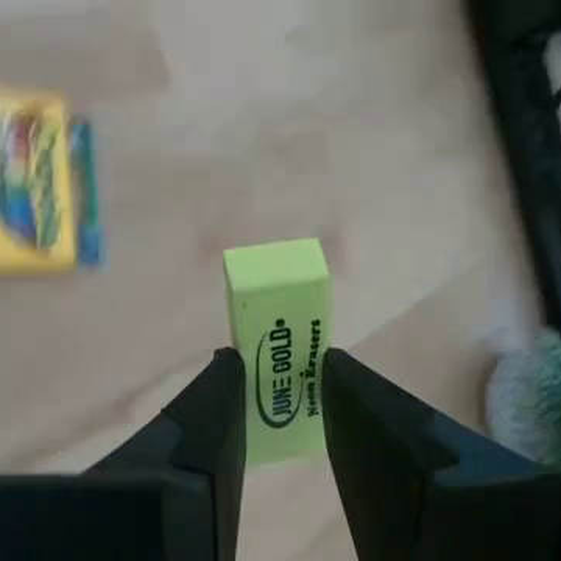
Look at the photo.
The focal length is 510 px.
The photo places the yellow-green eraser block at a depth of 0.096 metres.
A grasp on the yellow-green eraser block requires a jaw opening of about 0.017 metres.
